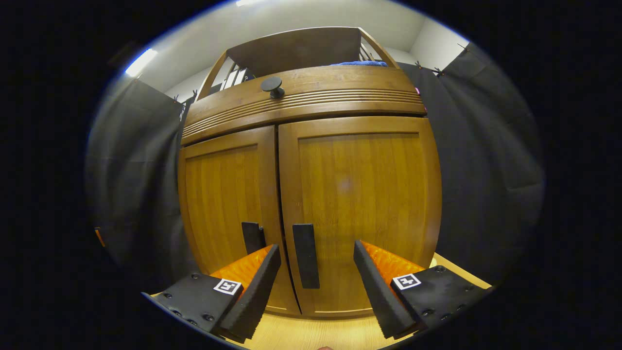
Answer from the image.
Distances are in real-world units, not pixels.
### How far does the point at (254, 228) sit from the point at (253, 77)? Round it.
0.58 m

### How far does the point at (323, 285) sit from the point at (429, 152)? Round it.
0.35 m

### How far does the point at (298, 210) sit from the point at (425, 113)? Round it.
0.33 m

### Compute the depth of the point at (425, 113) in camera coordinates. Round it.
0.22 m

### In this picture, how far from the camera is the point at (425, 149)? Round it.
0.22 m

